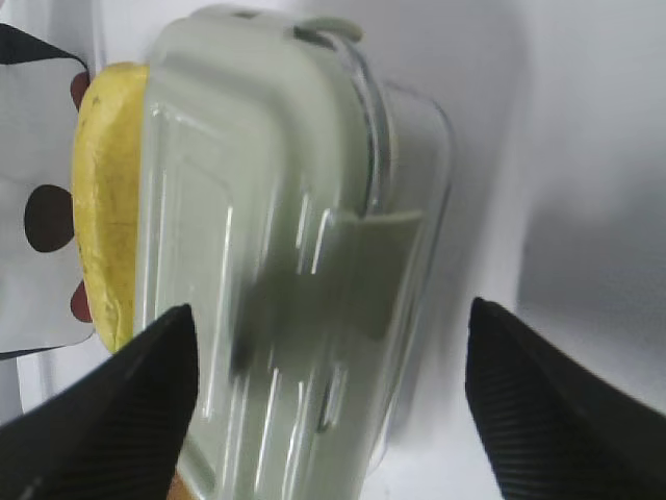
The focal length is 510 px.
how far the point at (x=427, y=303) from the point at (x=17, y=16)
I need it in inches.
Roughly 25.3 inches
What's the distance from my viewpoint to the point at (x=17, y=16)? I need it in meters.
Roughly 0.586 meters
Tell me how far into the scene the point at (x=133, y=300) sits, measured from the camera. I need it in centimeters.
Roughly 31.5 centimeters
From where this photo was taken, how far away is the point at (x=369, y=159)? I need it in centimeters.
Roughly 9.8 centimeters
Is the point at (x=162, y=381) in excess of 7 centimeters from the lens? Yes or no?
Yes
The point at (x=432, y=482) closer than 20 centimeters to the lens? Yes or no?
Yes
